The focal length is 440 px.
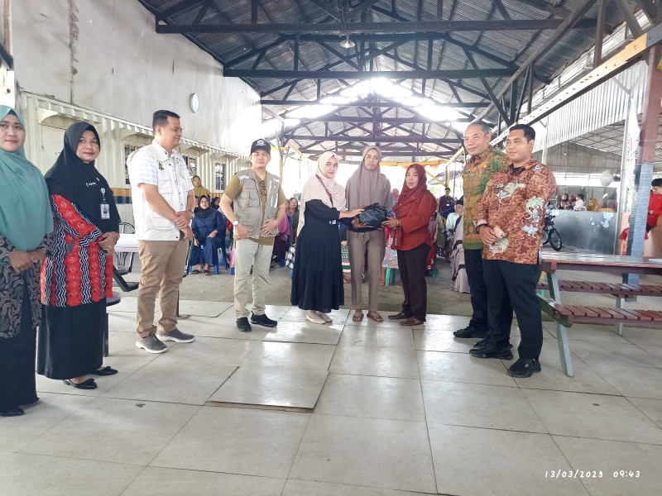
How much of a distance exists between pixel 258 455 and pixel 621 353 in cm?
273

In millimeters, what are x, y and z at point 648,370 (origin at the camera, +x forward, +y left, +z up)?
(2820, -2029, -785)

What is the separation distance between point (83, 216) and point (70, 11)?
4.84 meters

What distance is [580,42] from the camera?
23.2 feet

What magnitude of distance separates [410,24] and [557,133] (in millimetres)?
4457

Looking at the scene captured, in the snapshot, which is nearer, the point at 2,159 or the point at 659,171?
the point at 2,159

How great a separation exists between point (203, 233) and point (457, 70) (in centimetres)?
661

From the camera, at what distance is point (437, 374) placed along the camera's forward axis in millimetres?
2664

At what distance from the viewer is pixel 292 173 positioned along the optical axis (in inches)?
891

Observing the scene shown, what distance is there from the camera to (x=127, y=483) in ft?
5.18

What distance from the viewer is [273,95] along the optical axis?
14031mm

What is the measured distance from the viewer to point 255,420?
206cm

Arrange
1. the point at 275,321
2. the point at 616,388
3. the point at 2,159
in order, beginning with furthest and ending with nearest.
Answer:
the point at 275,321
the point at 616,388
the point at 2,159

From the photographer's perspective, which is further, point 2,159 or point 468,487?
point 2,159

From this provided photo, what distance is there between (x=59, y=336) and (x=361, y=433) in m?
1.57

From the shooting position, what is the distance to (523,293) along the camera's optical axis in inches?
103

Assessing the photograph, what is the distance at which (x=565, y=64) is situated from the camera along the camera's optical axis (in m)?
8.00

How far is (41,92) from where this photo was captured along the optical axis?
5199 millimetres

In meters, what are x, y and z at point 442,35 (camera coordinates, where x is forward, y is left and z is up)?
(9.20, -2.32, 4.44)

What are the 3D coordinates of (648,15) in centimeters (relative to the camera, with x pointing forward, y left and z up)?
(440, -317, 232)

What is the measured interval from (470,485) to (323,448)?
0.59 metres

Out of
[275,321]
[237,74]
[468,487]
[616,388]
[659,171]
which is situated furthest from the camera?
[659,171]

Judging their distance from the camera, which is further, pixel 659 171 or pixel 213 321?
pixel 659 171
